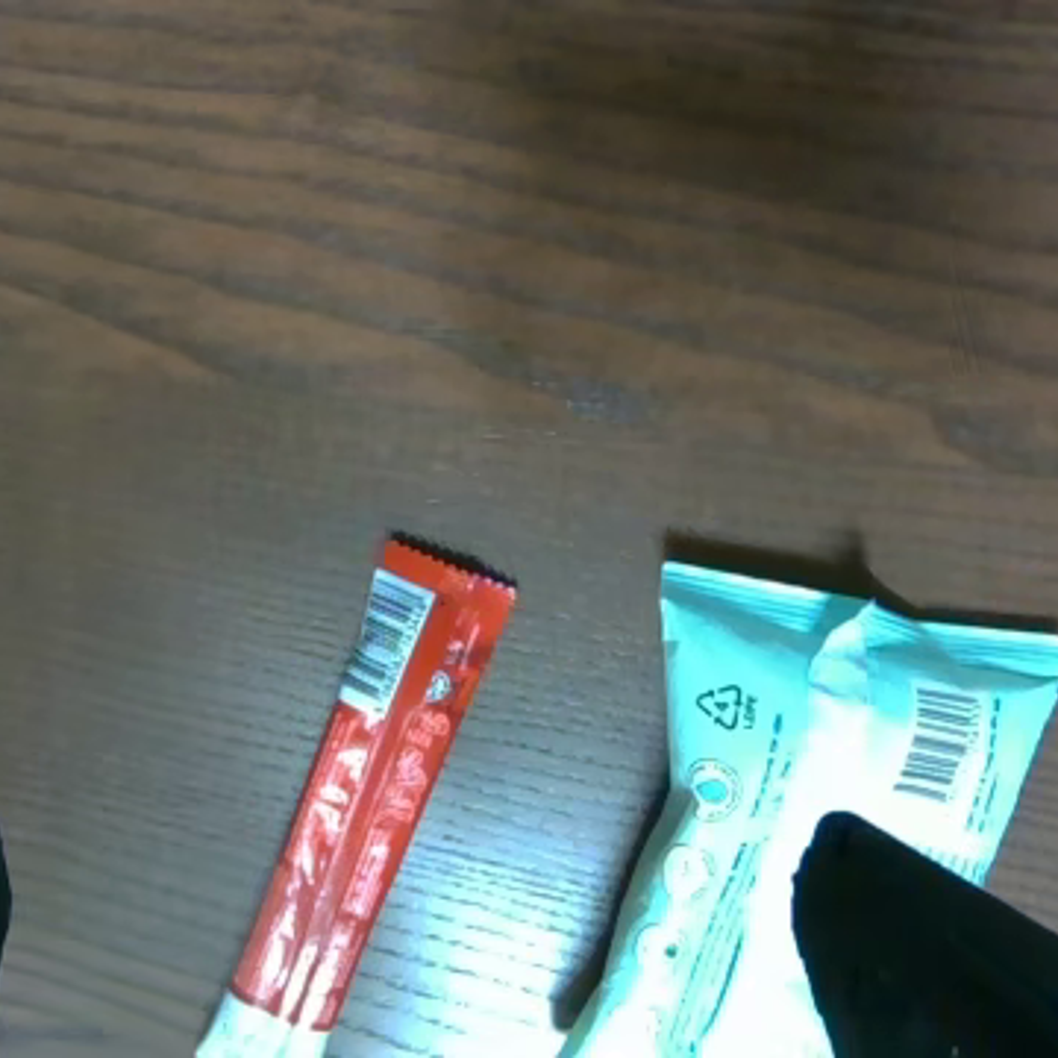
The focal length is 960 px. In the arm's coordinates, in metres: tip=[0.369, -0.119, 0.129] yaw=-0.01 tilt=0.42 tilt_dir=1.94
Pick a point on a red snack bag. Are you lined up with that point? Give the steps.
Red snack bag: at (439, 601)
Where the gripper would land: (477, 635)
Gap right in the image ~ -0.009 m
Gap up in the image ~ 0.008 m
Image right, in the arm's axes = (cos(yaw), sin(yaw)) = (cos(-0.01), sin(-0.01)) = (1.000, -0.010)
Image up, in the arm's axes = (-sin(yaw), cos(yaw)) = (0.010, 1.000)
Move = gap right * image right + gap up * image up = -0.009 * (1.000, -0.010) + 0.008 * (0.010, 1.000) = (-0.009, 0.008) m
Target = tip + move = (0.369, -0.119) + (-0.009, 0.008) = (0.360, -0.111) m
Distance to move = sqrt((-0.009)**2 + 0.008**2) = 0.012 m
Lined up (within 0.02 m)? 0.012 < 0.02, so yes
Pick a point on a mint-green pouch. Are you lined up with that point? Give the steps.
Mint-green pouch: at (859, 709)
Where the gripper would land: (477, 635)
Gap right in the image ~ 0.080 m
Gap up in the image ~ -0.008 m
Image right, in the arm's axes = (cos(yaw), sin(yaw)) = (cos(-0.01), sin(-0.01)) = (1.000, -0.010)
Image up, in the arm's axes = (-sin(yaw), cos(yaw)) = (0.010, 1.000)
Move = gap right * image right + gap up * image up = 0.080 * (1.000, -0.010) + (-0.008) * (0.010, 1.000) = (0.080, -0.009) m
Target = tip + move = (0.369, -0.119) + (0.080, -0.009) = (0.449, -0.128) m
Distance to move = sqrt(0.080**2 + (-0.009)**2) = 0.081 m
Lined up (within 0.02 m)? 0.081 >= 0.02, so no
